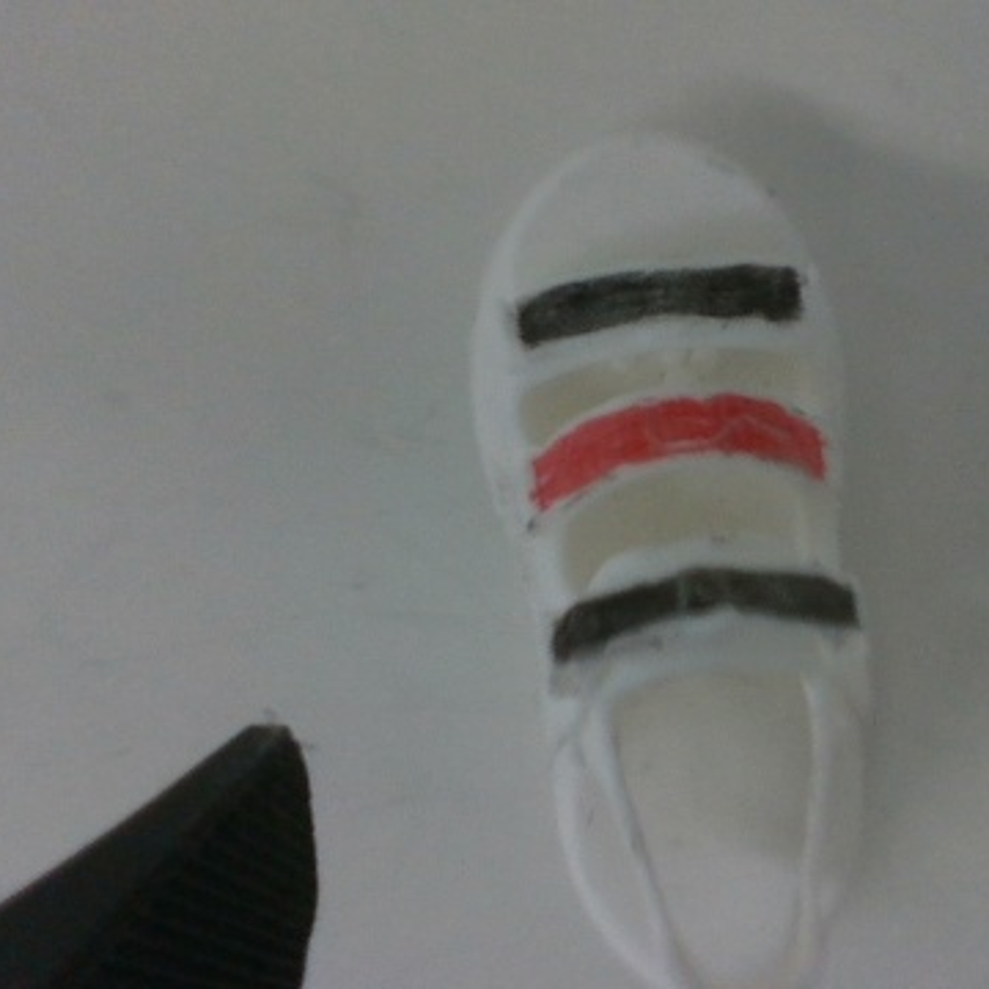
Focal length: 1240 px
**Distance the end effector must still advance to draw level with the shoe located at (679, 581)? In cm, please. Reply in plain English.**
Moving straight along its axis, the tool tip reaches the level of the shoe located at (679, 581) after 5.9 cm.

